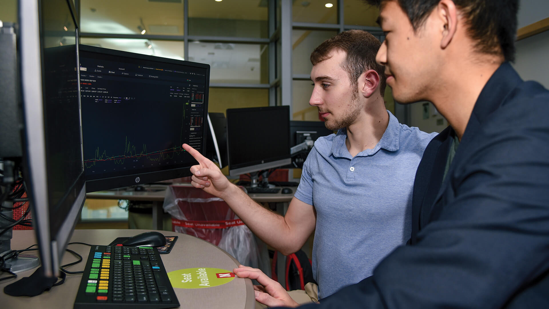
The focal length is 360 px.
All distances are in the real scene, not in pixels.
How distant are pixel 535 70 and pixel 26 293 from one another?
3.09 m

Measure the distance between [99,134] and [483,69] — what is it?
2.99ft

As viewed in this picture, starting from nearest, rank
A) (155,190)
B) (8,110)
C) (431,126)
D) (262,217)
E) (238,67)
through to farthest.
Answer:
(8,110), (262,217), (155,190), (431,126), (238,67)

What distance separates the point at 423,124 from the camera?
429 centimetres

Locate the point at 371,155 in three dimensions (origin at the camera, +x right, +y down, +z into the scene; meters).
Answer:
(0.32, 0.00, 1.19)

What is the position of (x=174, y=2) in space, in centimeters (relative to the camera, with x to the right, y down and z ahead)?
(-132, -201, 475)

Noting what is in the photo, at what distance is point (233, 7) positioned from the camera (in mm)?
4891

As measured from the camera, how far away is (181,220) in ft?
5.79

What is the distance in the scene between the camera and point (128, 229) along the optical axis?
1.26 m

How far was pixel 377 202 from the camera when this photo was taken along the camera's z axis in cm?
111

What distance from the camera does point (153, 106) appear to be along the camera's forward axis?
1.09m

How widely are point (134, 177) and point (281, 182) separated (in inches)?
80.1

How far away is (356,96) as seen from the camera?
4.34ft

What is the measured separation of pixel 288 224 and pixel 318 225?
140 millimetres

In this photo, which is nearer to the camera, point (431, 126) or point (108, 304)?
point (108, 304)

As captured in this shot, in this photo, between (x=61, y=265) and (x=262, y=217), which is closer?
(x=61, y=265)

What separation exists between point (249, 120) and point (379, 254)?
4.86ft

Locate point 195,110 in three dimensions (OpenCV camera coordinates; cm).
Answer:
(-27, -15, 122)

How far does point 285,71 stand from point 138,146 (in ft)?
11.4

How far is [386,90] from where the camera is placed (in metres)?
4.86

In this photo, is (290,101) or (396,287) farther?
(290,101)

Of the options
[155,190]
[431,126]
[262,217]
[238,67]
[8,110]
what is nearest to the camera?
[8,110]

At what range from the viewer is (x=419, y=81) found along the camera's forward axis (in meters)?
0.70
